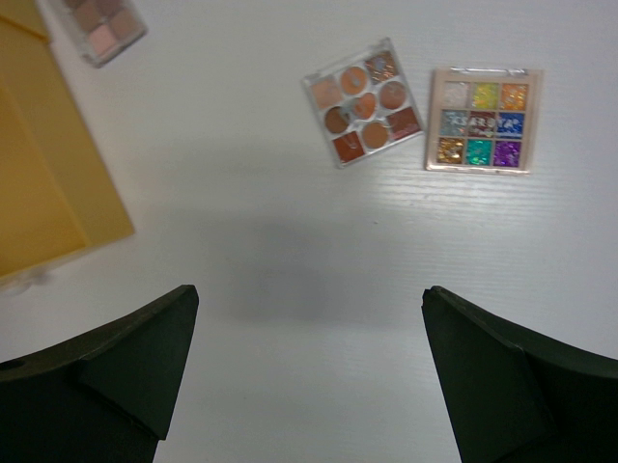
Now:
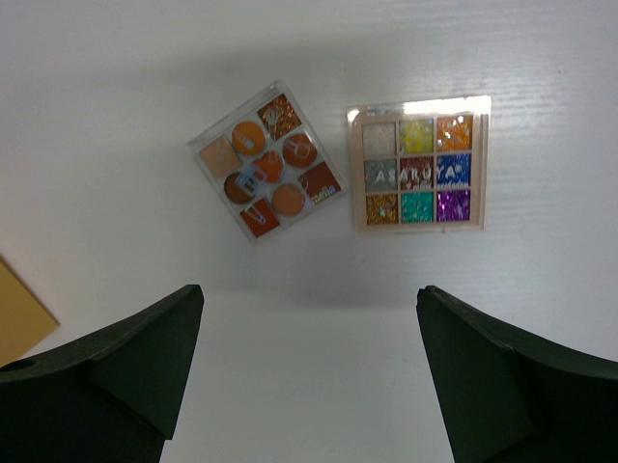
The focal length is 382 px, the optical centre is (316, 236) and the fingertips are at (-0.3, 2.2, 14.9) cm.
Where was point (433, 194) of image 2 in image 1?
[492, 142]
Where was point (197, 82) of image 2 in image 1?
[322, 32]
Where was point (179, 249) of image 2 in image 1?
[271, 167]
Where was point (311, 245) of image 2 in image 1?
[387, 175]
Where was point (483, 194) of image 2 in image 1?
[531, 147]
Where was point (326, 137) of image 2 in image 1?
[416, 87]
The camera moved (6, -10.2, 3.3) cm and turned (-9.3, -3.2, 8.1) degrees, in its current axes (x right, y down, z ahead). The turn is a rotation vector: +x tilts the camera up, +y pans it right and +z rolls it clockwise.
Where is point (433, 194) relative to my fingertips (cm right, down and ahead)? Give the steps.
Match in image 1: (492, 142)
Lens distortion: small
With the camera's turn undone = (492, 142) rotated by (9.3, 3.2, -8.1) degrees = (509, 41)
Parallax in y = 41 - 194 = -153 px
Pixels from centre = 41 - 236 = -195 px
Depth = (focal length * move down - pixels from centre * move ahead) / parallax = (382 * (-10.2) - (-195) * 3.3) / (-153) = (-3896.4 - (-643.5)) / (-153) = -3252.9 / (-153) = 21.3 cm
Right of the camera = (x - centre x) * depth / focal length = (433 - 316) * 21.3 / 382 = 6.5 cm
Down from the camera = (y - centre y) * depth / focal length = (194 - 236) * 21.3 / 382 = -2.3 cm
Offset = (right, down, depth) - fingertips = (6.5, -2.3, 21.3) - (-0.3, 2.2, 14.9) = (6.8, -4.5, 6.4) cm
Between the fingers? no
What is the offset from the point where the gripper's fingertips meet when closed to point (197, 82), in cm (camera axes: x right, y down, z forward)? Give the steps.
Match in image 1: (322, 32)
Lens distortion: small
With the camera's turn undone = (322, 32) rotated by (9.3, 3.2, -8.1) degrees = (308, -56)
Parallax in y = -56 - 82 = -138 px
Pixels from centre = -56 - 236 = -292 px
Depth = (focal length * move down - pixels from centre * move ahead) / parallax = (382 * (-10.2) - (-292) * 3.3) / (-138) = (-3896.4 - (-963.6)) / (-138) = -2932.8 / (-138) = 21.3 cm
Right of the camera = (x - centre x) * depth / focal length = (197 - 316) * 21.3 / 382 = -6.6 cm
Down from the camera = (y - centre y) * depth / focal length = (82 - 236) * 21.3 / 382 = -8.6 cm
Offset = (right, down, depth) - fingertips = (-6.6, -8.6, 21.3) - (-0.3, 2.2, 14.9) = (-6.3, -10.8, 6.4) cm
Between the fingers? no
